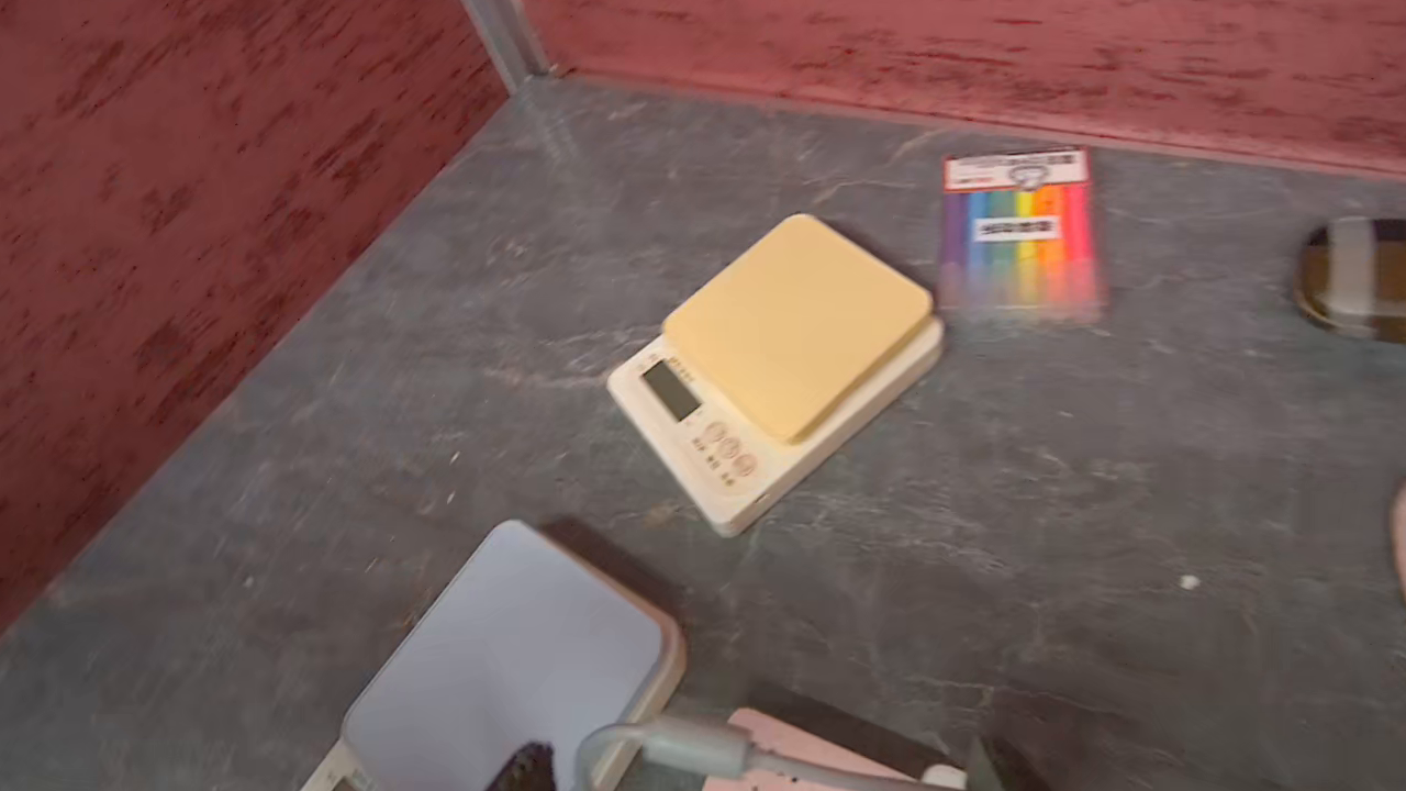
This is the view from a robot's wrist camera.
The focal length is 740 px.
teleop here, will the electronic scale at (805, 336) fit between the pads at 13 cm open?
Nope.

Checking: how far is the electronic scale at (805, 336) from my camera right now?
17.1 in.

